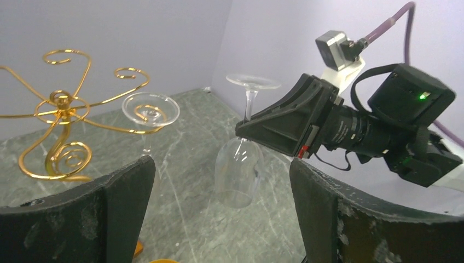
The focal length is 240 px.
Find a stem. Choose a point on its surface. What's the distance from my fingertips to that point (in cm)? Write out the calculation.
Where the fingertips would meet: pixel (221, 160), depth ~ 14.9 cm
Stem: pixel (251, 93), depth ~ 29.7 cm
Forward = object depth - fingertip depth = 29.7 - 14.9 = 14.8 cm
Right of the fingertips ~ 3.2 cm
Down from the fingertips ~ -6.7 cm
Total distance = sqrt(forward**2 + right**2 + down**2) = sqrt(14.8**2 + 3.2**2 + (-6.7)**2) = 16.6 cm
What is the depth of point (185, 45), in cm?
82.6
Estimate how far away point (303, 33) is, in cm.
71.5
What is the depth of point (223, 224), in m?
0.584
